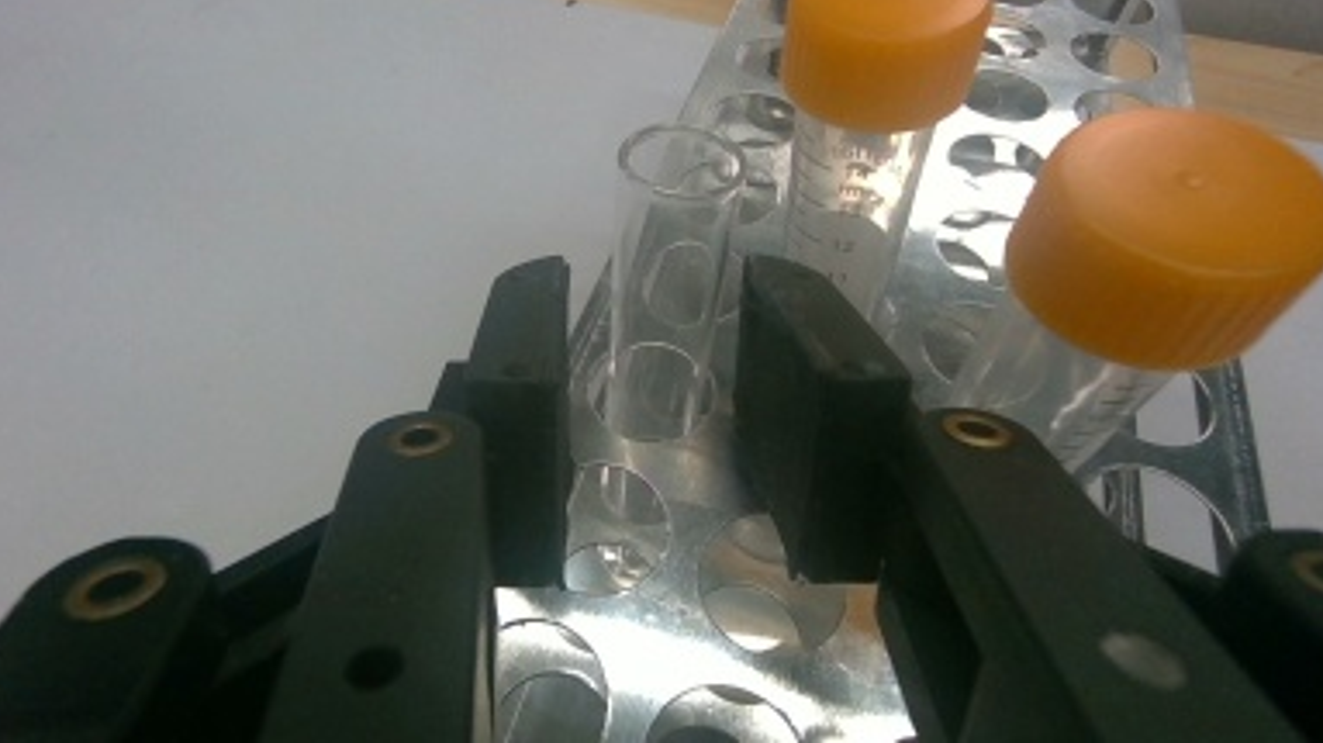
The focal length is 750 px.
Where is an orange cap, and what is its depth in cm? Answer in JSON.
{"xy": [1172, 233], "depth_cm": 5.6}
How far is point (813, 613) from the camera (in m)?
0.084
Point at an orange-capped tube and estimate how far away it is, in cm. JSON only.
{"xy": [889, 15], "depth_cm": 7.6}
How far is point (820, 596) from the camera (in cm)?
8.4
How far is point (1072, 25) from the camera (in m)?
0.173
